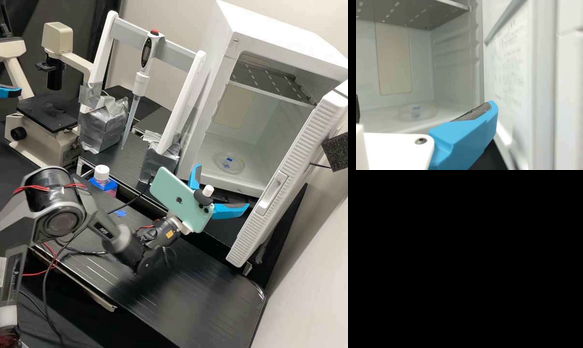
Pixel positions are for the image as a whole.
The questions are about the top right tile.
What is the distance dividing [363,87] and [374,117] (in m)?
0.140

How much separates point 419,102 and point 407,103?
0.142 feet

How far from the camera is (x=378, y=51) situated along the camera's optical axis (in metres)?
0.499

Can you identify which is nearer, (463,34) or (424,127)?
(424,127)

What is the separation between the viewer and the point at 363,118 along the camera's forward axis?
0.398 m

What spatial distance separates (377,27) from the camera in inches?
19.49

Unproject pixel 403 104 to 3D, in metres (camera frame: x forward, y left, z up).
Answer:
(0.554, 0.240, -0.069)

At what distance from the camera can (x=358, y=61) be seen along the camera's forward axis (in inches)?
18.49

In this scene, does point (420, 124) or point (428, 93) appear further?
point (428, 93)

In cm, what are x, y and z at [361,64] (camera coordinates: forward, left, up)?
(47.4, 33.3, 6.3)

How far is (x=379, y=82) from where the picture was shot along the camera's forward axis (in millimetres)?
507

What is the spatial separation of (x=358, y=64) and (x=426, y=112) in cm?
26.1

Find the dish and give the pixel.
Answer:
(417, 112)

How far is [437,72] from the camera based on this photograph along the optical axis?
59.6 cm

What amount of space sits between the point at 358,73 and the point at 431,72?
9.12 inches

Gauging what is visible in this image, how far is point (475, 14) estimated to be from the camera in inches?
16.28

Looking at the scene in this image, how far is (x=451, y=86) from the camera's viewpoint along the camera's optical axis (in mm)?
526
